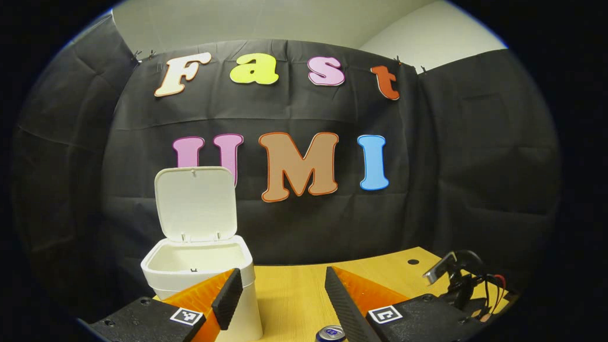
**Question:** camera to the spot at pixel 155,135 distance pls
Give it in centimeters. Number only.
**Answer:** 61.0

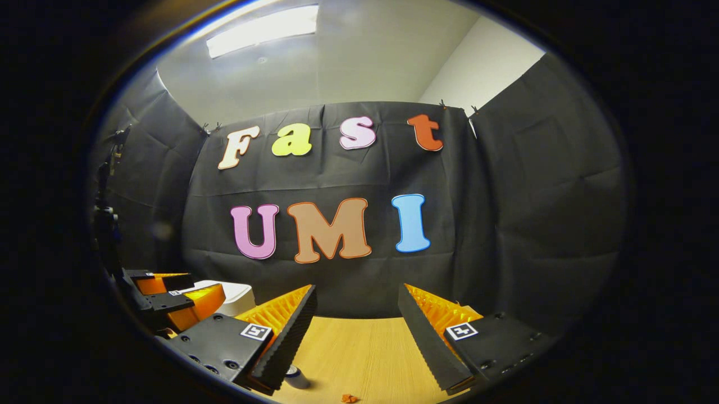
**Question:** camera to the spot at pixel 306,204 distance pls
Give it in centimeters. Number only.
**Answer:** 86.3

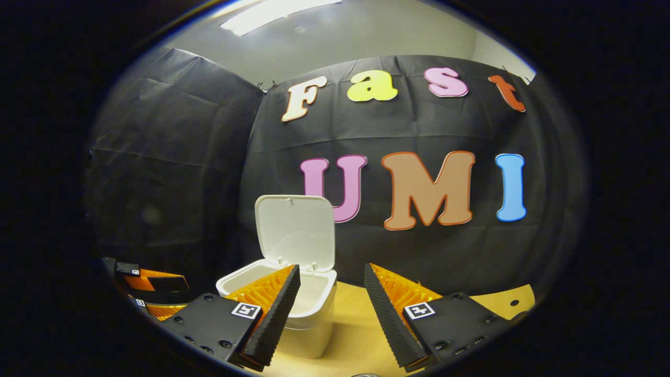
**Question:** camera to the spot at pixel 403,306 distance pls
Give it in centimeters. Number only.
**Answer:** 7.7

